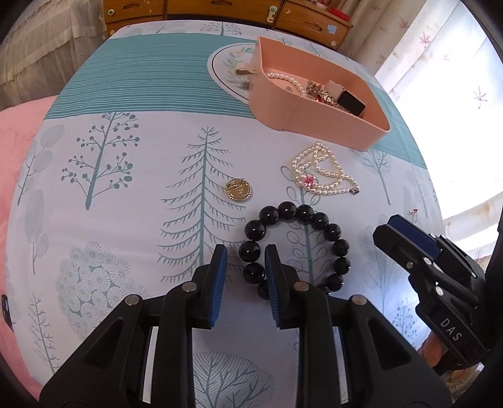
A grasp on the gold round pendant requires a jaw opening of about 2.0cm.
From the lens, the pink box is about 16.4cm away.
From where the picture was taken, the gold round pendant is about 14.9cm away.
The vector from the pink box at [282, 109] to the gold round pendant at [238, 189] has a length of 8.5cm.
